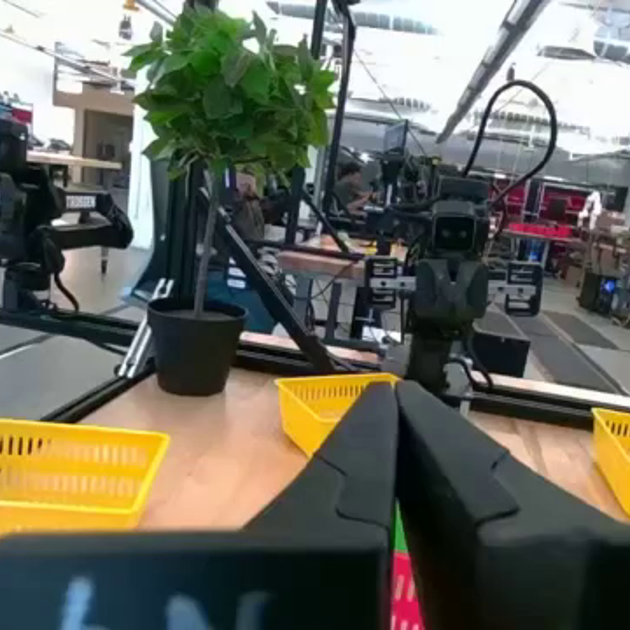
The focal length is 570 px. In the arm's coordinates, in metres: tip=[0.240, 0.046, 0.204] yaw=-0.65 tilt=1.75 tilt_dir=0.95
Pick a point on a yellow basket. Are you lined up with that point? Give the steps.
Yellow basket: pixel (11, 475)
Going straight down, the gripper lands: below the image
Offset right in the image ≈ -0.246 m
Offset up in the image ≈ 0.295 m
Image right, in the arm's axes = (cos(yaw), sin(yaw)) = (cos(-0.65), sin(-0.65)) = (0.796, -0.605)
Image up, in the arm's axes = (-sin(yaw), cos(yaw)) = (0.605, 0.796)
Move = offset right × image right + offset up × image up = -0.246 × (0.796, -0.605) + 0.295 × (0.605, 0.796) = (-0.017, 0.384) m
Goal = tip + move = (0.240, 0.046) + (-0.017, 0.384) = (0.223, 0.430) m
Distance to move = √((-0.017)² + 0.384²) = 0.384 m
Lined up (within 0.02 m)? 0.384 ≥ 0.02, so no
